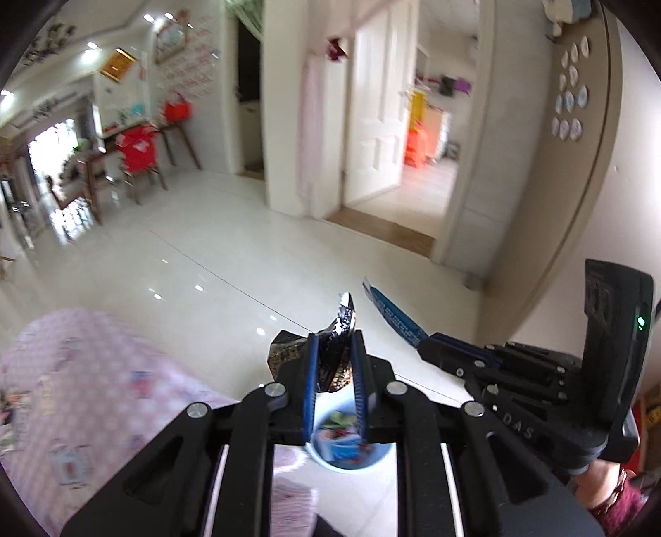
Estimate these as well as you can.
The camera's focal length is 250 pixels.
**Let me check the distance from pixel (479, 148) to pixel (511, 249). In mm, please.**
481

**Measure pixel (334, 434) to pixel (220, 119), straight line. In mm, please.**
2630

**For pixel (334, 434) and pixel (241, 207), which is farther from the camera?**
pixel (241, 207)

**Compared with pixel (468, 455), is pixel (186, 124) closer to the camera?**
No

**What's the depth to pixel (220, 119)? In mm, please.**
1960

